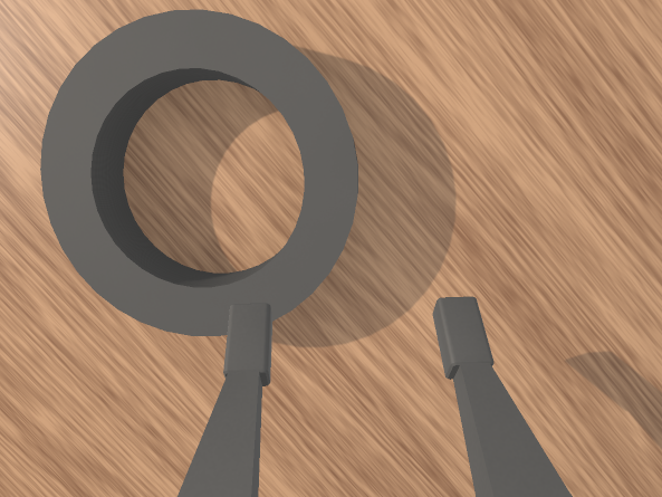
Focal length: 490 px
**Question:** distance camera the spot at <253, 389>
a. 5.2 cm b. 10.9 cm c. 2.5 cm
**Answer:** b

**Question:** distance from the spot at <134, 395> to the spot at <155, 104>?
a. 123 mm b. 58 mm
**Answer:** a

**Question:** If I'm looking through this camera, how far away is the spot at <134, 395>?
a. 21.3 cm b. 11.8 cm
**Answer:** a

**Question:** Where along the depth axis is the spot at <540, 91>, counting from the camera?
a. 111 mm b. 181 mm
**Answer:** b

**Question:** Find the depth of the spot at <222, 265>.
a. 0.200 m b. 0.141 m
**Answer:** a

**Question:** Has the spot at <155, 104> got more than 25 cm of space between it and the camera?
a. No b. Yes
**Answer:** a

